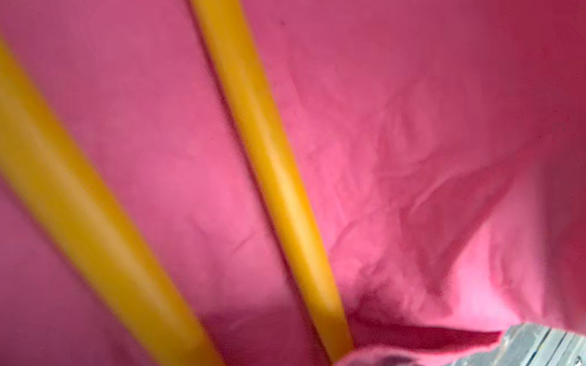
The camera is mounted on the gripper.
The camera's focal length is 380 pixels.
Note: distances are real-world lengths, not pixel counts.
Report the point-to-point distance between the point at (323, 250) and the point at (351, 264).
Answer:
0.011 metres
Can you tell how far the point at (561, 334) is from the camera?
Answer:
0.212 metres
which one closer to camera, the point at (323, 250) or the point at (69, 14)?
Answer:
the point at (69, 14)
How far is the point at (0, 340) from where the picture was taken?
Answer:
0.065 metres
